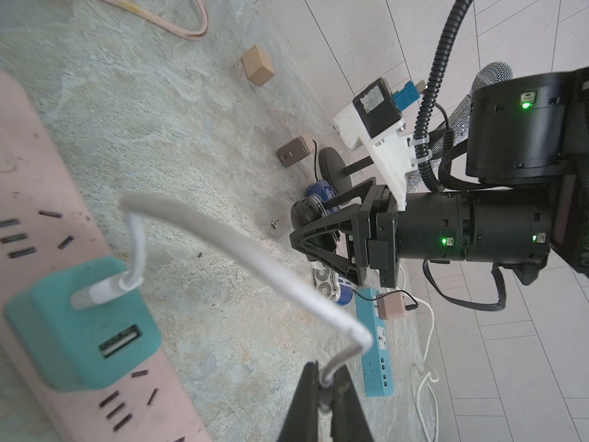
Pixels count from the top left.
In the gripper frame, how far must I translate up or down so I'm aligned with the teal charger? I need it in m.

up 0.02 meters

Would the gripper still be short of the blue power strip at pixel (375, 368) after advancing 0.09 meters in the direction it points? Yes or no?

yes

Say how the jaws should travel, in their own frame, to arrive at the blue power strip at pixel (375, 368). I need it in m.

right 0.07 meters / down 0.25 meters / forward 0.19 meters

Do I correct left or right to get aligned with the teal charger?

left

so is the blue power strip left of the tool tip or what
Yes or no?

no

